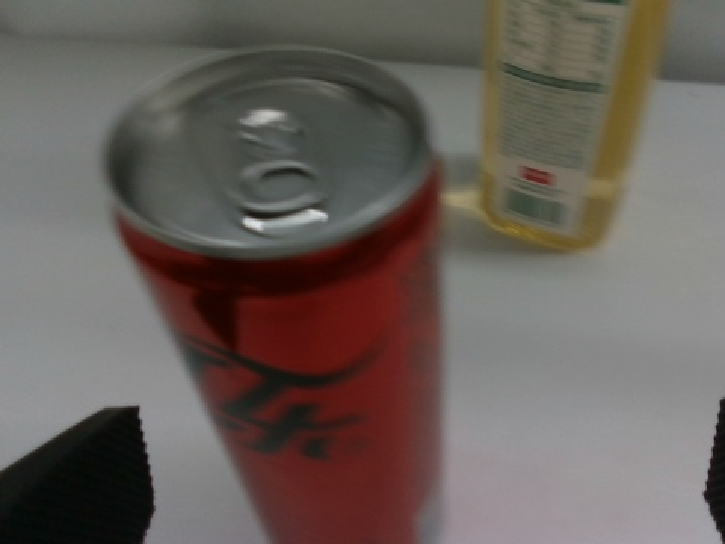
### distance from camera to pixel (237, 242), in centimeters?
12.1 cm or so.

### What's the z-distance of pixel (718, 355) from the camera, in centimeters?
It's about 25.0 cm away.

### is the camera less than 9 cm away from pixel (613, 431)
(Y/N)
N

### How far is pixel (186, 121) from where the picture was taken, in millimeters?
144 mm, roughly.

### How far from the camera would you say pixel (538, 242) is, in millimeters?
Estimated at 292 mm.

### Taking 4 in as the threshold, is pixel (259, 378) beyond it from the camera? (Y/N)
Y

